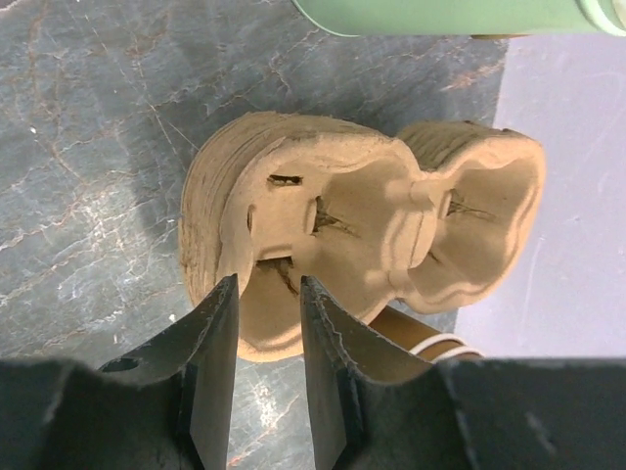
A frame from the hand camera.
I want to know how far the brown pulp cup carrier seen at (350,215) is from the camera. About 210 millimeters.
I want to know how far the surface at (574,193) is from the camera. About 361 millimeters.
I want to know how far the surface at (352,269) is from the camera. About 219 millimeters.
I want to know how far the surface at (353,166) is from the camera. About 175 millimeters.
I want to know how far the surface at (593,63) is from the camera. About 327 millimeters.
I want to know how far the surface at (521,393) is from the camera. About 34 millimeters.
